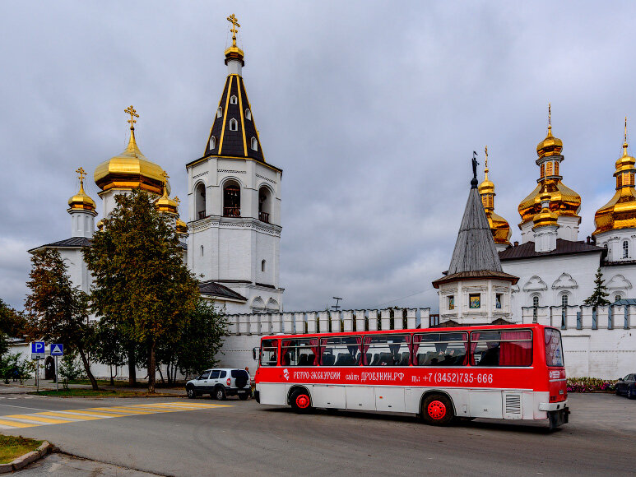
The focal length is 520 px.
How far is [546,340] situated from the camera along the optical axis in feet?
43.7

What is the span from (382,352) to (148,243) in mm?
14655

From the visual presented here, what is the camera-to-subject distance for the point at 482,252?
26559 millimetres

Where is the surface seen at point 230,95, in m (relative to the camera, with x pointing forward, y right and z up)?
(42.05, -6.98, 11.43)

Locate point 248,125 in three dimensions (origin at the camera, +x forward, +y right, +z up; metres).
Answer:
(41.97, -5.52, 9.05)

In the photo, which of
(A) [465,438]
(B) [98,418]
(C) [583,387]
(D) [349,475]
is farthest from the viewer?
(C) [583,387]

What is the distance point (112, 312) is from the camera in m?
26.1

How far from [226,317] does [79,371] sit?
9750mm

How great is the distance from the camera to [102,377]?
1549 inches

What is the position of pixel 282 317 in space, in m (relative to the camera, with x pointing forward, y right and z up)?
(32.31, -2.18, -4.89)

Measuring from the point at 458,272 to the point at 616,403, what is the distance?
902 cm

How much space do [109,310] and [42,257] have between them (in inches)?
173

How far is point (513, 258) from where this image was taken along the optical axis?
171 ft

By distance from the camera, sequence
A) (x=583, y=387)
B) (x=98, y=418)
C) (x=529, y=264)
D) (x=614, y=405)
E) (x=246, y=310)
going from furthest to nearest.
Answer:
(x=529, y=264)
(x=246, y=310)
(x=583, y=387)
(x=614, y=405)
(x=98, y=418)

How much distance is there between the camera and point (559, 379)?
528 inches

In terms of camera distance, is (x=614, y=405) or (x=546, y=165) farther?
(x=546, y=165)

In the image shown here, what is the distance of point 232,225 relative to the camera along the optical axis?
39.4 m

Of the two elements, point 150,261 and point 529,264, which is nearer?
point 150,261

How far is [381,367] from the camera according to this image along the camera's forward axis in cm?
1576

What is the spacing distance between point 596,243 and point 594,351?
104ft

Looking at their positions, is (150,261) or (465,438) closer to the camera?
(465,438)

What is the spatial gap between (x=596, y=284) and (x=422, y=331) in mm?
39897

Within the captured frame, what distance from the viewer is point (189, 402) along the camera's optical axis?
847 inches
